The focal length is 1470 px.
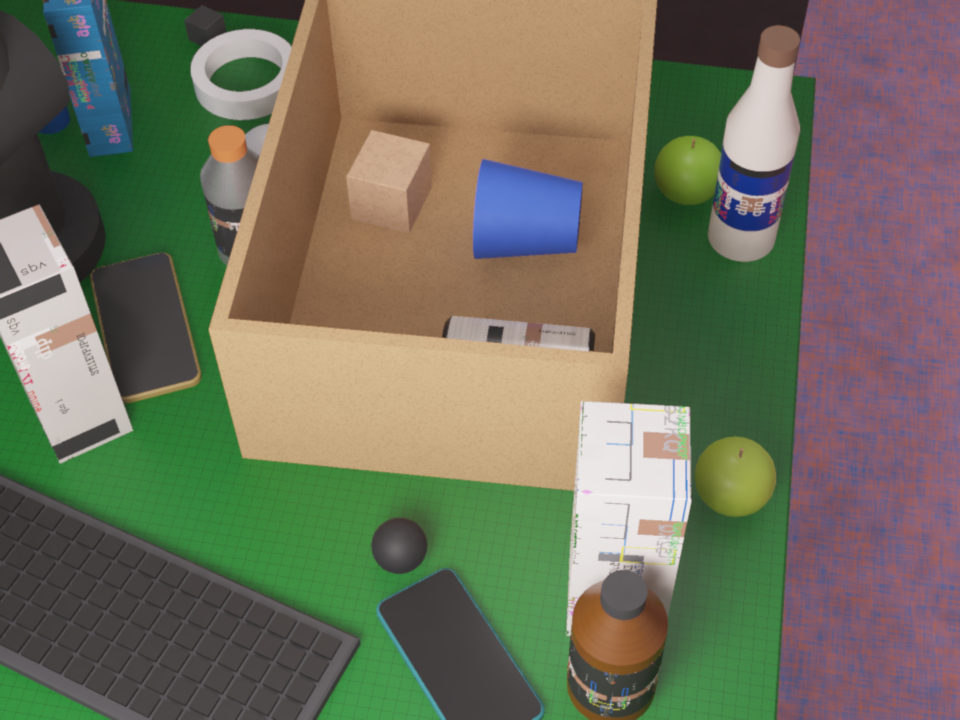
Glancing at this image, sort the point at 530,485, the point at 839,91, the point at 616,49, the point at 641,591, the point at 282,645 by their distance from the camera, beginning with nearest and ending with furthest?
1. the point at 641,591
2. the point at 282,645
3. the point at 530,485
4. the point at 616,49
5. the point at 839,91

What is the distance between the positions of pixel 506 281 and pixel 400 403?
23.3 centimetres

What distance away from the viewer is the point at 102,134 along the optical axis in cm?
137.1

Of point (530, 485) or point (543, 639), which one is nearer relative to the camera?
point (543, 639)

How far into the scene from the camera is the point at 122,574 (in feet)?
3.63

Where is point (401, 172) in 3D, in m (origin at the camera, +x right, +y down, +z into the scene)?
(-0.069, -0.165, 1.293)

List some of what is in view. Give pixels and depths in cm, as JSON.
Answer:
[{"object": "box", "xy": [55, 339], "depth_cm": 108.1}]

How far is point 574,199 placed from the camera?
124.8 cm

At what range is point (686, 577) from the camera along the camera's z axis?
1119 mm

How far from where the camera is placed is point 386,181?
1.29 metres

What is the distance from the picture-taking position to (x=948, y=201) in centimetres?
218.7

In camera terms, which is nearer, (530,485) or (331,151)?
(530,485)

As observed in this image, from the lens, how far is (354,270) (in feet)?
4.27

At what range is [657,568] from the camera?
99.9 cm

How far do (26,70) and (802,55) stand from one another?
153.0 centimetres

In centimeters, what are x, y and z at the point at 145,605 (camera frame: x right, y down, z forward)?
(-24.9, 18.3, 109.2)

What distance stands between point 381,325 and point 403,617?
28.1cm

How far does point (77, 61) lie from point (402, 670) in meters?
0.62
